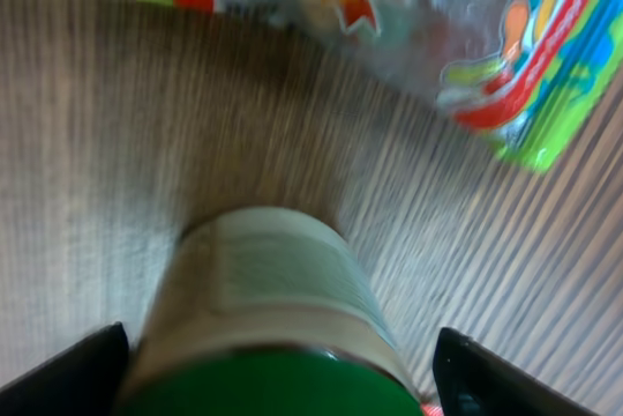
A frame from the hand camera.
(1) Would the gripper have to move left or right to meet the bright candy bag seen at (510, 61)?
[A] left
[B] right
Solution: [B] right
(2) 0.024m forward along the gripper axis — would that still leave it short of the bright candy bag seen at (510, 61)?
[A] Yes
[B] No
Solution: [B] No
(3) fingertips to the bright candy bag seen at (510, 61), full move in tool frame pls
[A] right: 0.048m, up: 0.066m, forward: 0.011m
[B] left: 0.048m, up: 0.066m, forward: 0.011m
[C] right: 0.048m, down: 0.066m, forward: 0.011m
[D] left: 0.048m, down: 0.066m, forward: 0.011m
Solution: [A] right: 0.048m, up: 0.066m, forward: 0.011m
